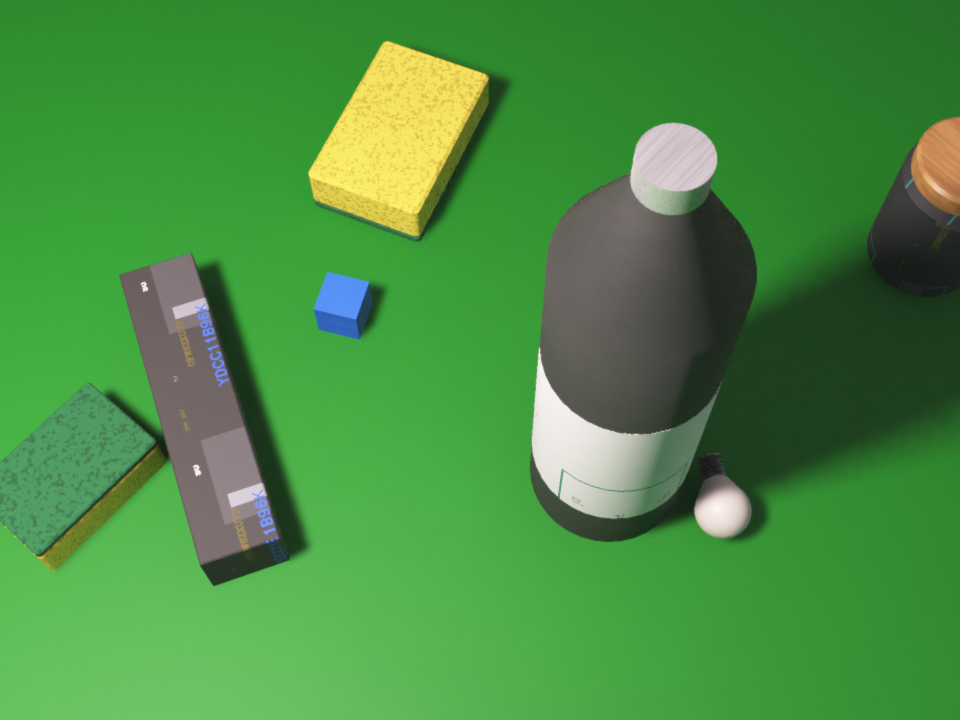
the bottle @ <636, 337> or the surface at <607, 74> in front: The bottle @ <636, 337>
nearer item, the bulb @ <720, 501> vs the surface at <628, 143>: The bulb @ <720, 501>
the cube @ <343, 305> distance from viewpoint: 776 millimetres
3D dist the box @ <203, 421> to the bulb @ <720, 501>: 288 millimetres
estimated depth of the box @ <203, 421>: 729 millimetres
distance from camera to the surface at <574, 257>: 530 millimetres
